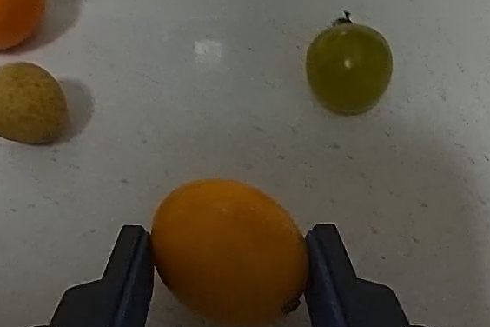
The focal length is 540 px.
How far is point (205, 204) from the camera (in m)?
0.11
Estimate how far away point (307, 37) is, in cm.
19.7
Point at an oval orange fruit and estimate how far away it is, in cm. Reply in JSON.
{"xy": [231, 250], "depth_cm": 10.5}
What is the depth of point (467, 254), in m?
0.14
